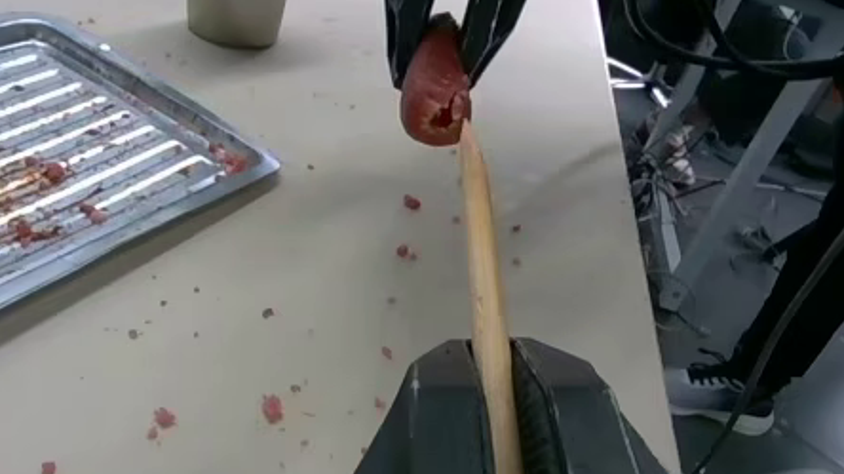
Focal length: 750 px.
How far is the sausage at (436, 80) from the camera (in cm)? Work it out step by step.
Physical size ≈ 1.7 cm
Opposite edges: (403, 80), (468, 80)
Size in pixels = 468 − 403 = 65 px
Distance = focal length × physical size / size in pixels = 750 × 1.7 / 65 = 19.6 cm
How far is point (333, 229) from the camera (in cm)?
29.5
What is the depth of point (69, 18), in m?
0.376
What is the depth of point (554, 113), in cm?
44.3
